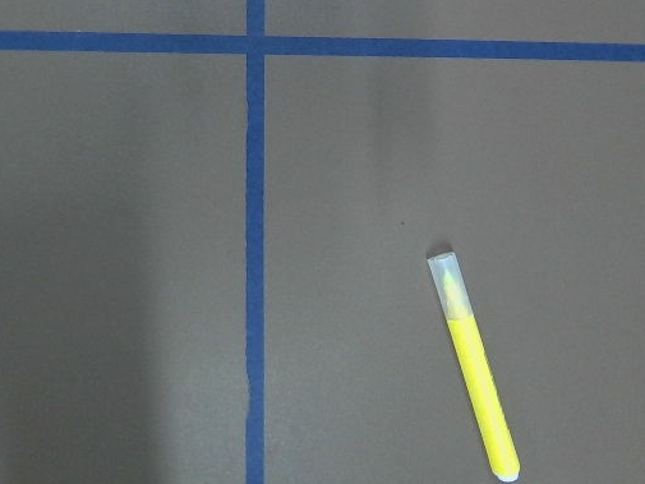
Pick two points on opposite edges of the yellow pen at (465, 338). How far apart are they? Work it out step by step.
Real size ~ 13.9 cm
Edges: (440, 254), (510, 481)
Size in the image = sqrt((510 - 440)**2 + (481 - 254)**2) = 238 px
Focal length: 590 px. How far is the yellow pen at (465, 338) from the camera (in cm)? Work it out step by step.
Distance = focal length * real size / size in the image = 590 * 13.9 / 238 = 34.5 cm
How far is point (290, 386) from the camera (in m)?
0.334
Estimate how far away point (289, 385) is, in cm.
33.4
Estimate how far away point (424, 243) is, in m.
0.337
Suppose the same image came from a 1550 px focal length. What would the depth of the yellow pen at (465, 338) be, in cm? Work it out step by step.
Distance = focal length * real size / size in the image = 1550 * 13.9 / 238 = 90.5 cm
